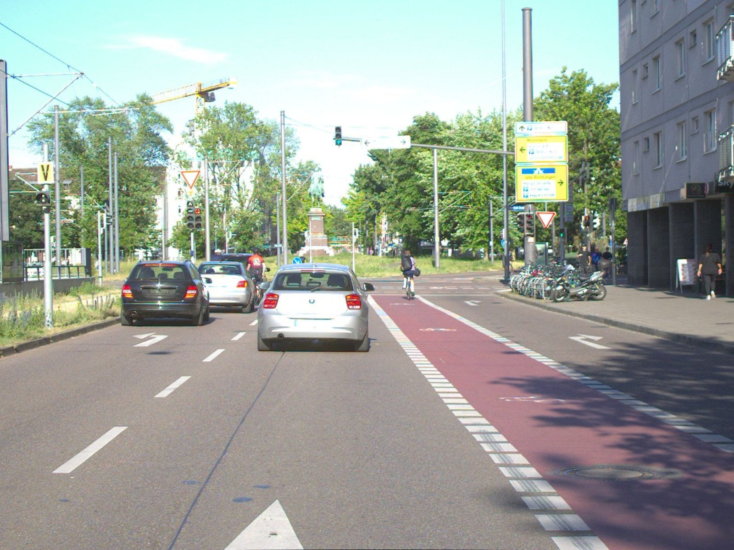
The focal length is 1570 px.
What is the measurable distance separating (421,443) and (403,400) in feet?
13.2

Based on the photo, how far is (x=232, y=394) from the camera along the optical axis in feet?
56.7

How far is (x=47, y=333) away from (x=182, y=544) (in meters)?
18.9

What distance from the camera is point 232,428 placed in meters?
14.0

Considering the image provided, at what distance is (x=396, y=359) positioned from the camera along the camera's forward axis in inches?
935

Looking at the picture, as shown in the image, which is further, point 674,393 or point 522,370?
point 522,370

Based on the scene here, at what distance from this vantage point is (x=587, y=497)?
32.6ft

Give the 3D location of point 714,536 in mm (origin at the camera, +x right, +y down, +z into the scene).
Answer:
(1909, 1428, 8657)

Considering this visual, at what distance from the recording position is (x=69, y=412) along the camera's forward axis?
593 inches

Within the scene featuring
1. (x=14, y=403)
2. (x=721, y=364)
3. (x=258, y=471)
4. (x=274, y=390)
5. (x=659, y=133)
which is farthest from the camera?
(x=659, y=133)

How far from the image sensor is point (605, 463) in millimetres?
11855

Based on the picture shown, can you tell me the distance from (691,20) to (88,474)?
151 feet

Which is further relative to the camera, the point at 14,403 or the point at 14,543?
the point at 14,403

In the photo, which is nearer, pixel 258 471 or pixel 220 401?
pixel 258 471

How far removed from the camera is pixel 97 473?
35.2 feet

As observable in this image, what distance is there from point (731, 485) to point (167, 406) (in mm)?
6812

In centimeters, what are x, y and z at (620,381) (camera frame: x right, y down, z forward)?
(320, 134, 1991)

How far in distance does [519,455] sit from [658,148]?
49.7 meters

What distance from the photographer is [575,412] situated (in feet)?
51.4

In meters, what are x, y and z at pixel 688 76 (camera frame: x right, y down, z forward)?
(11.08, -6.80, 54.19)

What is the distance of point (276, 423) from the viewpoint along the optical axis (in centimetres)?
1439

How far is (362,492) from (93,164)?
2049cm

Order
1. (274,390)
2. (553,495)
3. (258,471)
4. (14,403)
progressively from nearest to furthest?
(553,495) < (258,471) < (14,403) < (274,390)
